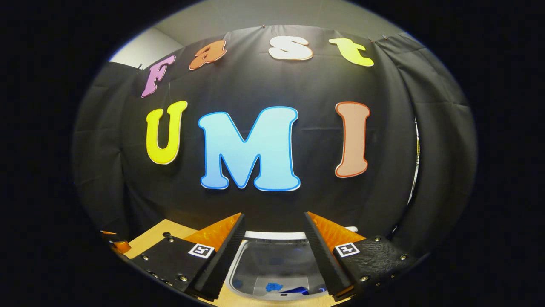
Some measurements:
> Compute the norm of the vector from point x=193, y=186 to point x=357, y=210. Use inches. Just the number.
29.1
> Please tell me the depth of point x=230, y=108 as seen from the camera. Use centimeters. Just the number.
44.3
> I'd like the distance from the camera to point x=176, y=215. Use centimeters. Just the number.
54.5
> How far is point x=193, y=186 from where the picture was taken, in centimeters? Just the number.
49.6
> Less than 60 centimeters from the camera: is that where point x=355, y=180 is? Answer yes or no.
yes
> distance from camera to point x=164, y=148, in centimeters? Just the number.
47.6
